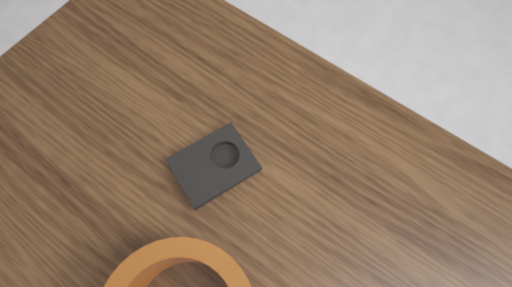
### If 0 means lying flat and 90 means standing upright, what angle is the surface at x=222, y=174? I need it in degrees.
0 degrees

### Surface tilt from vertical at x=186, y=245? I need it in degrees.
90 degrees

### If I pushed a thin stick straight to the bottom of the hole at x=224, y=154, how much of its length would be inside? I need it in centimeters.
0.7 centimeters

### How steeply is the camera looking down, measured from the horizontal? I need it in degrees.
67 degrees

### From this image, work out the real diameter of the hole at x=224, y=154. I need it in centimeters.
2.5 centimeters

